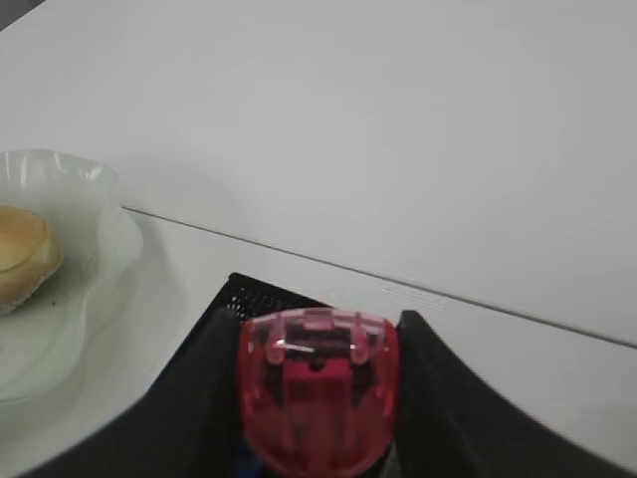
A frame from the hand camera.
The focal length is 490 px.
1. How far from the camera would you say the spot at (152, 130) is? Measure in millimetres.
423
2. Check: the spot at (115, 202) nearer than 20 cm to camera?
no
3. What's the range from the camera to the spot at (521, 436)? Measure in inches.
2.7
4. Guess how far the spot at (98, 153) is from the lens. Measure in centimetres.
41.4
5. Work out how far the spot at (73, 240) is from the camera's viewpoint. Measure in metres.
0.335
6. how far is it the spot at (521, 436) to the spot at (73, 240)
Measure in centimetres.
33.1
